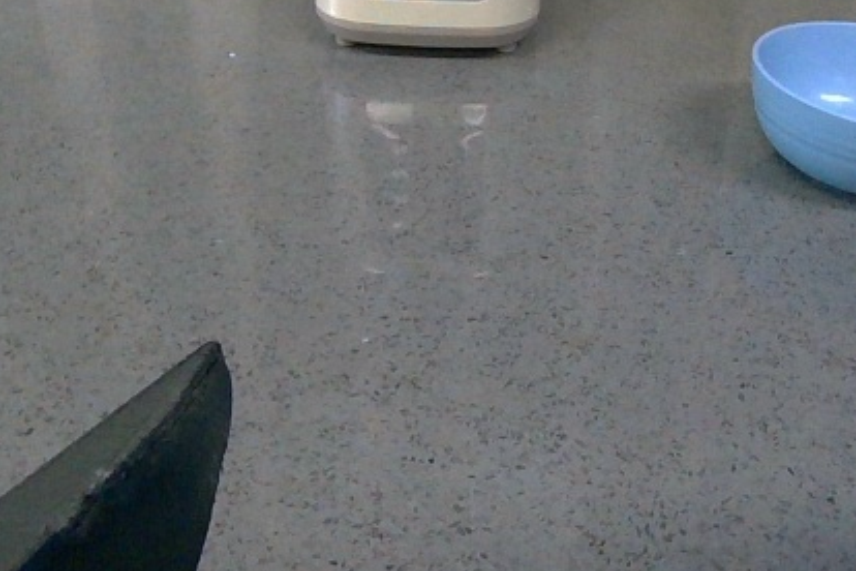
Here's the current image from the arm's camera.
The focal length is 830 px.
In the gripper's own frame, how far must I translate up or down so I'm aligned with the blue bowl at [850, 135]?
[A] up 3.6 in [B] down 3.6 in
B
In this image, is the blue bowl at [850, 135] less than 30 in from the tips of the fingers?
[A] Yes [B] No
A
